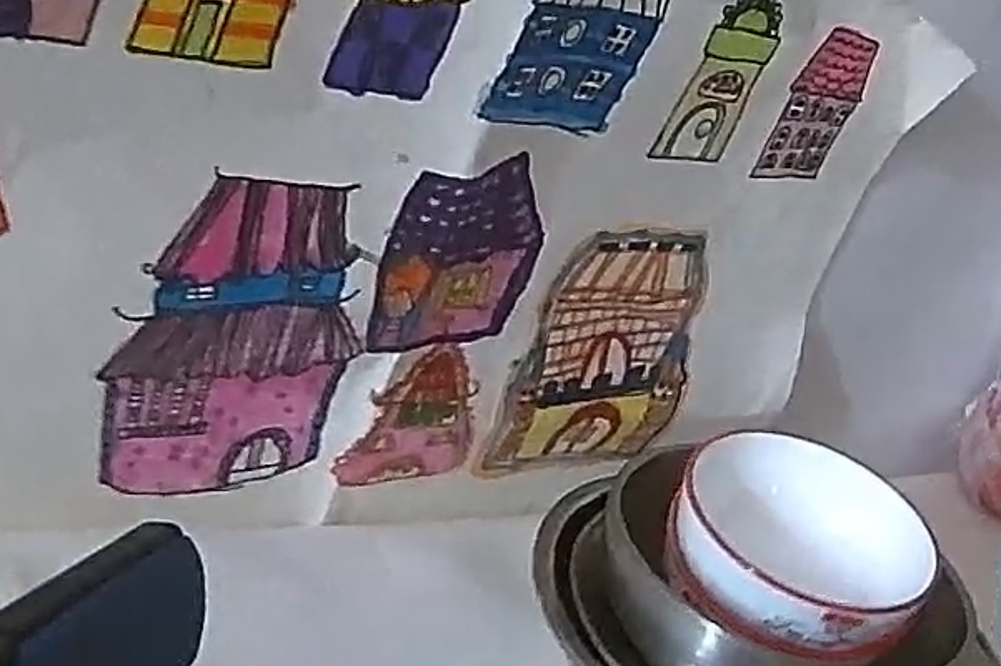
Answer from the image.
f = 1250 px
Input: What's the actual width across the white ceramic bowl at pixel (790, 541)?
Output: 3 inches
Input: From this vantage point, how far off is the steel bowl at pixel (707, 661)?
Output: 14 inches
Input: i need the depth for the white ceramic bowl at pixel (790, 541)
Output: 15 inches
